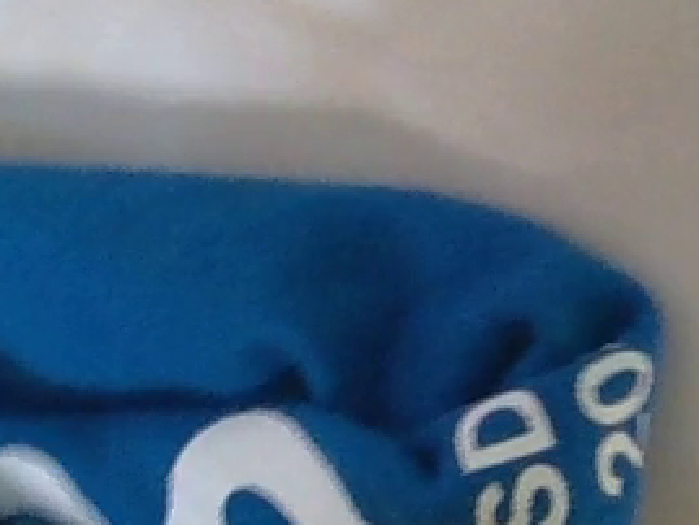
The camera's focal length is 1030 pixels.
Input: Tell me the distance from the camera to the surface at column 567, row 68. Measure in millimeters.
Output: The z-distance from the camera to the surface at column 567, row 68 is 85 mm.
Input: camera to the surface at column 271, row 206 distance pls
Measure in millimeters.
Output: Relative to the camera, the surface at column 271, row 206 sits at a depth of 97 mm.
Input: Give me the direct distance from the surface at column 567, row 68 to the surface at column 417, row 508. Measure in millimeters.
Output: The real-world distance between the surface at column 567, row 68 and the surface at column 417, row 508 is approximately 40 mm.
Input: distance from camera to the surface at column 417, row 508? Measure in millimeters.
Output: The surface at column 417, row 508 appears at a camera distance of 90 mm.
